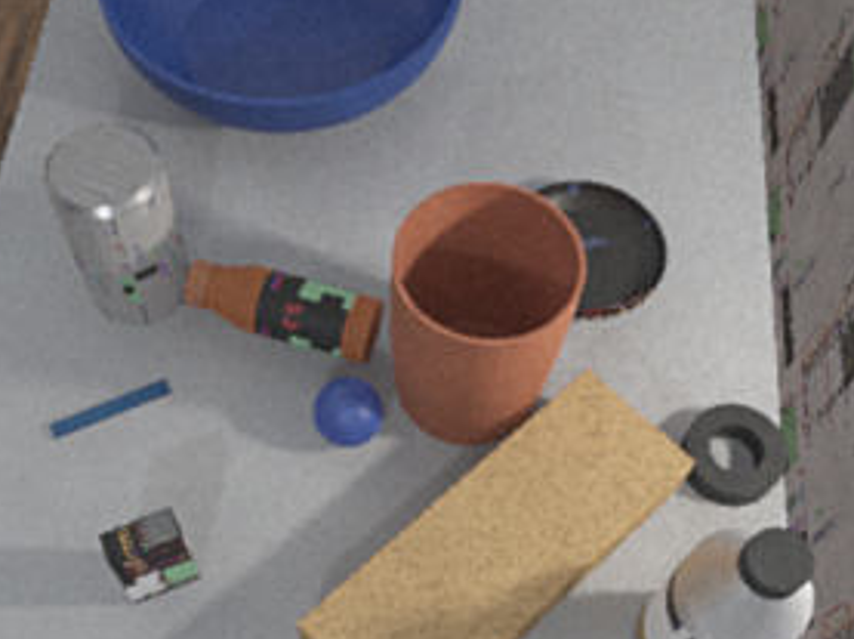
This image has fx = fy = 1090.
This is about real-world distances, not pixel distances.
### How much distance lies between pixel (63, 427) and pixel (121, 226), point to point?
5.4 inches

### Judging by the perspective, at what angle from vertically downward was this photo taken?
31 degrees

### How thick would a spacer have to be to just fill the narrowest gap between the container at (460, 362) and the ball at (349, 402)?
0.5 inches

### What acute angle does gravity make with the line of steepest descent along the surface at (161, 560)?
1 degree

